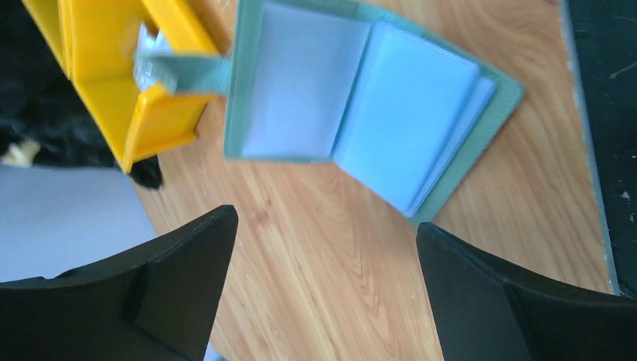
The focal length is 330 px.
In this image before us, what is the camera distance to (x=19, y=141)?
408mm

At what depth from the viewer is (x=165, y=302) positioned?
0.090 metres

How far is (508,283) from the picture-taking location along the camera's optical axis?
7.7 centimetres

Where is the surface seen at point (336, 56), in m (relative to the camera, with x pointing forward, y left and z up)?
(0.178, -0.007, 0.070)

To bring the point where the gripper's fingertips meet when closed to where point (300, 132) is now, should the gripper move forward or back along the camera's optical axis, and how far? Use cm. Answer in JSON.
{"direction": "forward", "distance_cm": 5.2}

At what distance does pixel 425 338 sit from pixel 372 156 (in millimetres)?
156

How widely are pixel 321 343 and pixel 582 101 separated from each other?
1.119 ft

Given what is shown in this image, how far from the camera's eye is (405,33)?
163 millimetres

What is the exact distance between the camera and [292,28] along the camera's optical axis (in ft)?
0.523

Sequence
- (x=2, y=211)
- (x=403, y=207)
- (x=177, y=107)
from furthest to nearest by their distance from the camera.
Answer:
1. (x=2, y=211)
2. (x=177, y=107)
3. (x=403, y=207)

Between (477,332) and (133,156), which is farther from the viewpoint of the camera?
(133,156)

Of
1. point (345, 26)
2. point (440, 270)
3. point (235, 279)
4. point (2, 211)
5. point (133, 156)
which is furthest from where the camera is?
point (2, 211)

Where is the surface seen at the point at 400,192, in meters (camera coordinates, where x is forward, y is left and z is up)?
(0.202, -0.047, -0.005)

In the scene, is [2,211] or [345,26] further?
[2,211]

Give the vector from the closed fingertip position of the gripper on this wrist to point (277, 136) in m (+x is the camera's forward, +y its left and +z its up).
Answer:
(0.048, 0.028, 0.047)

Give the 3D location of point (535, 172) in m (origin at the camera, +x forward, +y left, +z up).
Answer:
(0.157, -0.104, 0.006)

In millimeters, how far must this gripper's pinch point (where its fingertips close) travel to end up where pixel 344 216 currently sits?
113

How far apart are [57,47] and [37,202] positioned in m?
0.338

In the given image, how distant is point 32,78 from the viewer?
35.8 centimetres

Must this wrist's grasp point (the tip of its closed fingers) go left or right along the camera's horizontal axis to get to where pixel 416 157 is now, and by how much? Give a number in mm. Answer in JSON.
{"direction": "right", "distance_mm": 54}

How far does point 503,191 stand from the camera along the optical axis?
6.73 inches

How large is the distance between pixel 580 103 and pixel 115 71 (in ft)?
1.362

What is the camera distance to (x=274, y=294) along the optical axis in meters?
0.402

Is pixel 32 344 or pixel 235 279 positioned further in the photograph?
pixel 235 279

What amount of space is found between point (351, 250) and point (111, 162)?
0.399 metres

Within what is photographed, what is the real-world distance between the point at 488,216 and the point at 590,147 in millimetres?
59

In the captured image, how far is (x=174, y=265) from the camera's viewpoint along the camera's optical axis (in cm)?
9.5
